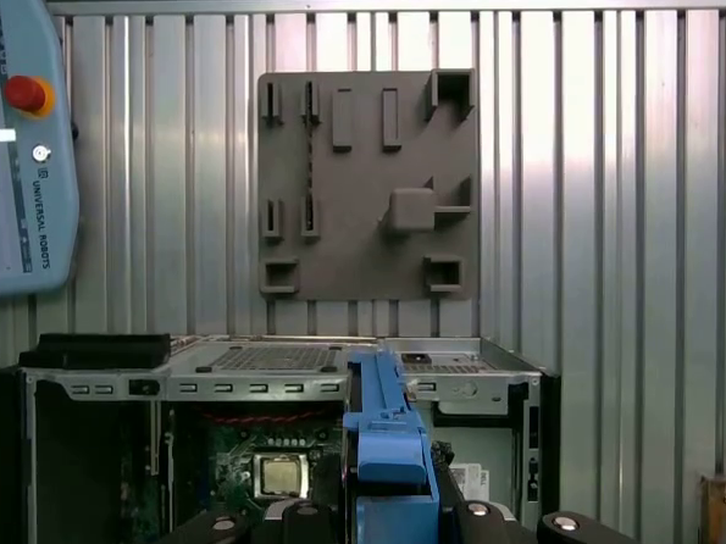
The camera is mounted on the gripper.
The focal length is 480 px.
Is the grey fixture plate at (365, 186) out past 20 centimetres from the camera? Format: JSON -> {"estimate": true}
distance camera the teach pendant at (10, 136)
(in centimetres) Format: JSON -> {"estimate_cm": 43}
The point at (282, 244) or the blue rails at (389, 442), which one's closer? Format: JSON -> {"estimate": "blue rails at (389, 442)"}
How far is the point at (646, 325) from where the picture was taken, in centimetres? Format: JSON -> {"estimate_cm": 47}
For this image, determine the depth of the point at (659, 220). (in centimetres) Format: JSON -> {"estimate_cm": 47}
